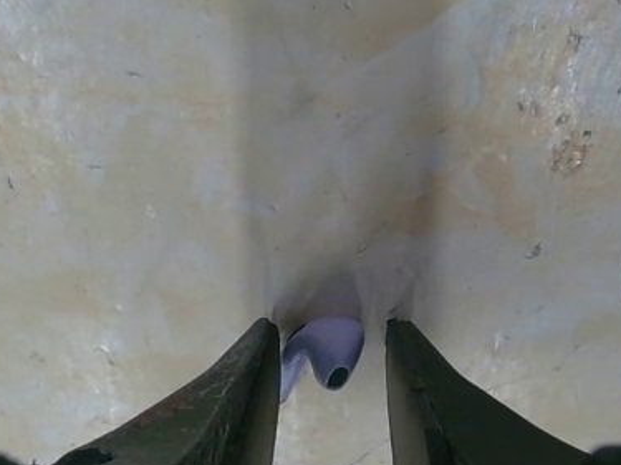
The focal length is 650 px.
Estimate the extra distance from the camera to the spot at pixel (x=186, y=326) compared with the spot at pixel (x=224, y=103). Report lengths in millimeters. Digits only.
29

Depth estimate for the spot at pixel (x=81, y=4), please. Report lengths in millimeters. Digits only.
120

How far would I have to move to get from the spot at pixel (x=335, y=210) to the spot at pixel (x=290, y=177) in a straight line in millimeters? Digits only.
12

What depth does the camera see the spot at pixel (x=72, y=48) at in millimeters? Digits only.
124

